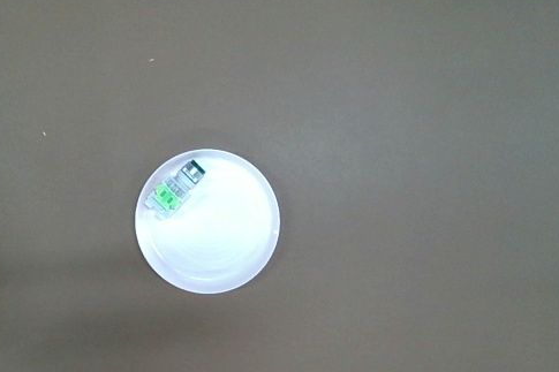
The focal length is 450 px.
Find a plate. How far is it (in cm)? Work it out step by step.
Location: (211, 248)
Opposite edges: (135, 221), (279, 221)
Size in pixels = 279 - 135 = 144 px
True size ≈ 18.4 cm
Distance from the camera = focal length * true size / size in pixels = 450 * 18.4 / 144 = 57.5 cm
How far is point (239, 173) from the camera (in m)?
0.57
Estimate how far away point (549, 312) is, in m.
0.60
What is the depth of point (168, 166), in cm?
56.0
